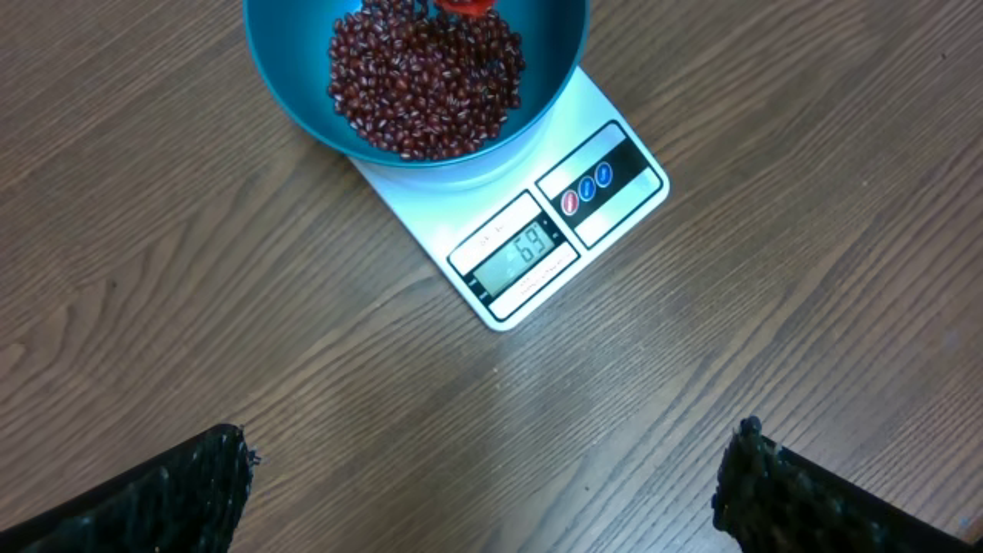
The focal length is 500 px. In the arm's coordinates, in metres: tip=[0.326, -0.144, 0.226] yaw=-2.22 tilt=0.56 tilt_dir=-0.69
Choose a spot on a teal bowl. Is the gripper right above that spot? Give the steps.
Teal bowl: at (287, 23)
Spot straight below the gripper: (482, 367)
Offset right in the image ≈ -0.105 m
Offset up in the image ≈ 0.184 m
Image right, in the arm's axes = (cos(yaw), sin(yaw)) = (cos(-2.22), sin(-2.22)) = (-0.605, -0.797)
Image up, in the arm's axes = (-sin(yaw), cos(yaw)) = (0.797, -0.605)
Move = offset right × image right + offset up × image up = -0.105 × (-0.605, -0.797) + 0.184 × (0.797, -0.605) = (0.210, -0.028) m
Goal = tip + move = (0.326, -0.144) + (0.210, -0.028) = (0.536, -0.172) m
Length of the move = √(0.210² + (-0.028)²) = 0.212 m
Lined up (within 0.02 m)? 0.212 ≥ 0.02, so no
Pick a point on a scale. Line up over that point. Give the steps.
Scale: at (516, 214)
Spot straight below the gripper: (482, 367)
Offset right in the image ≈ 0.020 m
Offset up in the image ≈ 0.097 m
Image right, in the arm's axes = (cos(yaw), sin(yaw)) = (cos(-2.22), sin(-2.22)) = (-0.605, -0.797)
Image up, in the arm's axes = (-sin(yaw), cos(yaw)) = (0.797, -0.605)
Move = offset right × image right + offset up × image up = 0.020 × (-0.605, -0.797) + 0.097 × (0.797, -0.605) = (0.065, -0.075) m
Goal = tip + move = (0.326, -0.144) + (0.065, -0.075) = (0.391, -0.219) m
Length of the move = √(0.065² + (-0.075)²) = 0.099 m
Already lined up (within 0.02 m)? 0.099 ≥ 0.02, so no
